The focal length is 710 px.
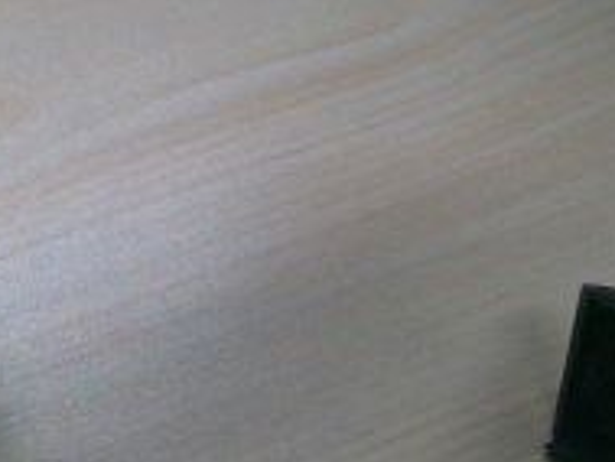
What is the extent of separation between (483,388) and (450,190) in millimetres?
34

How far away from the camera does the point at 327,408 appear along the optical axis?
0.100m

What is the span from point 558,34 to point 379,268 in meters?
0.064

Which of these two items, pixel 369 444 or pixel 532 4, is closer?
pixel 369 444

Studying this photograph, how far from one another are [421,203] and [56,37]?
72mm

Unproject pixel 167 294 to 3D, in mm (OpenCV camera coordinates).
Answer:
(-21, 10, 105)

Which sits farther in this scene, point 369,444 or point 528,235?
point 528,235

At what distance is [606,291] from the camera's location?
89mm

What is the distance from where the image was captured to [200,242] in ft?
0.363

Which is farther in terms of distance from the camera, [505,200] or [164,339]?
[505,200]

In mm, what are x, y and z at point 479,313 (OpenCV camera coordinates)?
(25, 13, 112)

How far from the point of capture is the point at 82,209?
110mm

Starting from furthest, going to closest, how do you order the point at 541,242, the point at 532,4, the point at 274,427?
1. the point at 532,4
2. the point at 541,242
3. the point at 274,427

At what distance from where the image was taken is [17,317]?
3.90 inches

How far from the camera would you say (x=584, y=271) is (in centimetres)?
11.9

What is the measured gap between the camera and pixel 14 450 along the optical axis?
0.293ft

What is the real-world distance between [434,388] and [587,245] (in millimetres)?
37

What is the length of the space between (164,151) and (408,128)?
1.67 inches

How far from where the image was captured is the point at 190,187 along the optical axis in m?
0.116

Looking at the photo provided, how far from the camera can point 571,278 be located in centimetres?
11.8

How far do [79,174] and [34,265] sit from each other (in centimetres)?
1.8

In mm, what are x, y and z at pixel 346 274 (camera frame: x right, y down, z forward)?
(6, 7, 112)

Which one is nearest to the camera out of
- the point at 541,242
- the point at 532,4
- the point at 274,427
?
the point at 274,427
